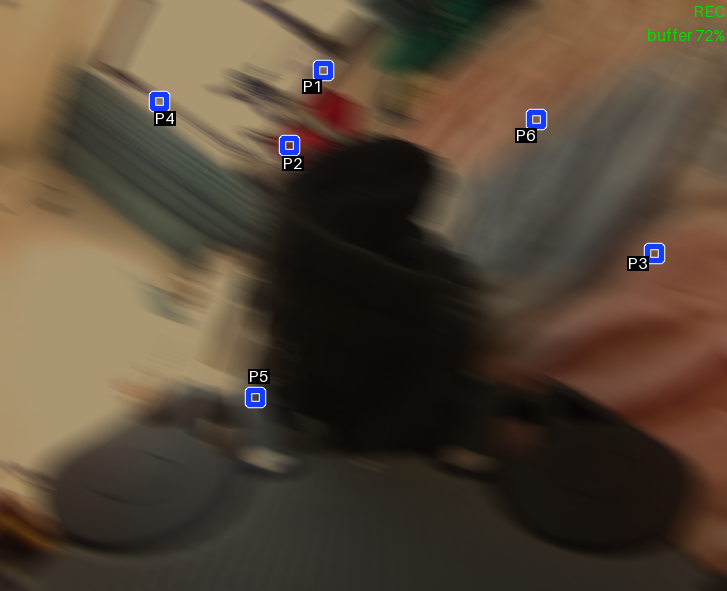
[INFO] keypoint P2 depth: 132 centimetres
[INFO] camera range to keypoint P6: 30 centimetres
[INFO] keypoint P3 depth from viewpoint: 14 centimetres
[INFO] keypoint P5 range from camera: 8 centimetres
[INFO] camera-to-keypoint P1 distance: 155 centimetres
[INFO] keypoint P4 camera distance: 159 centimetres
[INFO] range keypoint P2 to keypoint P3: 140 centimetres
